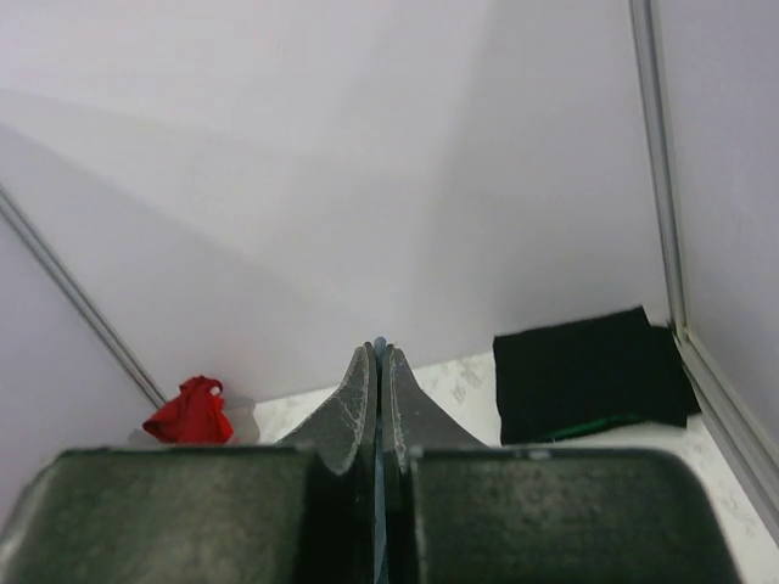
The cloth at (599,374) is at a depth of 0.76 m.
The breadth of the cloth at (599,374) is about 0.28 m.
